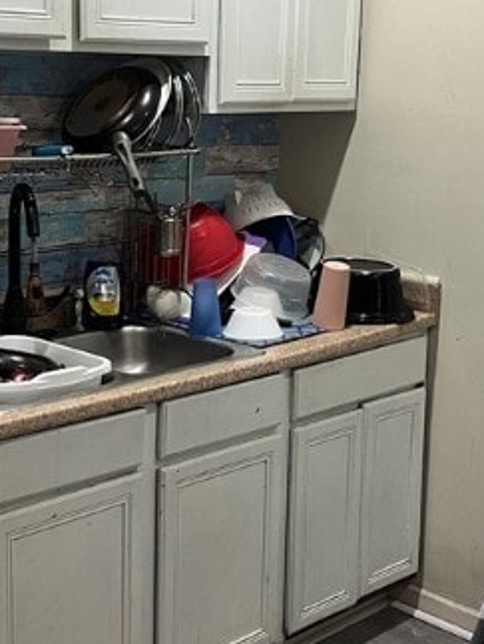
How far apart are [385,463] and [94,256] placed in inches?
39.2

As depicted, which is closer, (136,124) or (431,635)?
(136,124)

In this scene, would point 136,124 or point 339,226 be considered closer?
point 136,124

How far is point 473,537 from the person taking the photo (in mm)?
3258

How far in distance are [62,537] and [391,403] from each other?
1.14 m

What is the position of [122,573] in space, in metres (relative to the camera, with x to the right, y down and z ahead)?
(-0.27, 0.56, 2.54)

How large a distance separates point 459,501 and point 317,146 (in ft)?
3.71

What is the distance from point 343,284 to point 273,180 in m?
0.61

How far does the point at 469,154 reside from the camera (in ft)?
10.1

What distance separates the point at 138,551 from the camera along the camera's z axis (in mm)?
2569

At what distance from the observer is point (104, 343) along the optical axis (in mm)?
2923

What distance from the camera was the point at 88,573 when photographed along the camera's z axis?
97.1 inches

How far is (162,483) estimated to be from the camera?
2.59 m

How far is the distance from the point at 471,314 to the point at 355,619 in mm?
952

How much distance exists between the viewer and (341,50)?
3236 millimetres

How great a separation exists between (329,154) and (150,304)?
796 millimetres

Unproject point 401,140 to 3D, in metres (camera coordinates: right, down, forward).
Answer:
(0.45, -0.52, 3.24)

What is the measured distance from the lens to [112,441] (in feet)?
8.04

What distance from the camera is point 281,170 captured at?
3568mm

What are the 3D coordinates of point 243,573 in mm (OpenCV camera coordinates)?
(3, 623, 2843)
